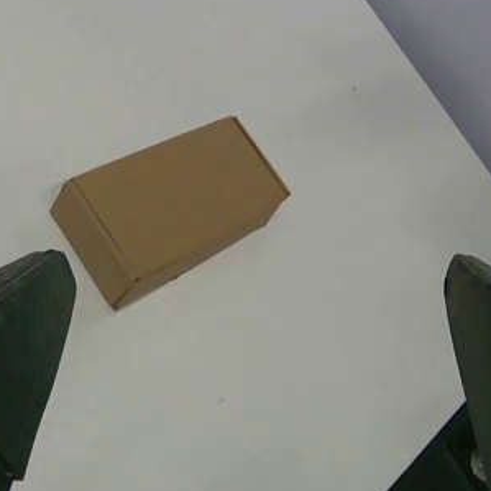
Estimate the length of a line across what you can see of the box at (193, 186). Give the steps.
Physical span ≈ 18.3 cm
Opposite edges: (77, 255), (257, 149)
Span in pixels = √((257 − 77)² + (255 − 149)²) = 209 px
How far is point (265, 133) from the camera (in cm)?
67.9
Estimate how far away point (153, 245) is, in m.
0.482
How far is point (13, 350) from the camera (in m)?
0.119
